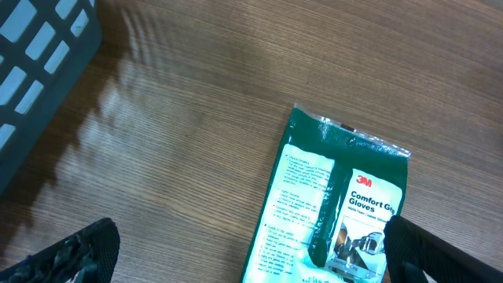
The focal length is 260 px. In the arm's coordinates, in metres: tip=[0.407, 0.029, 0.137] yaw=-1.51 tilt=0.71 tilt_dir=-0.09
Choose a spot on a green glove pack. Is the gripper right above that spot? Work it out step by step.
Green glove pack: at (335, 193)
Spot straight below the gripper: (230, 215)
Error right in the image ≈ 0.098 m
Error up in the image ≈ 0.021 m
Image right, in the arm's axes = (cos(yaw), sin(yaw)) = (cos(-1.51), sin(-1.51)) = (0.061, -0.998)
Image up, in the arm's axes = (-sin(yaw), cos(yaw)) = (0.998, 0.061)
Move = error right × image right + error up × image up = 0.098 × (0.061, -0.998) + 0.021 × (0.998, 0.061) = (0.027, -0.097) m
Target = tip + move = (0.407, 0.029) + (0.027, -0.097) = (0.434, -0.068) m
Distance to move = √(0.027² + (-0.097)²) = 0.101 m
Lined up (within 0.02 m)? 0.101 ≥ 0.02, so no
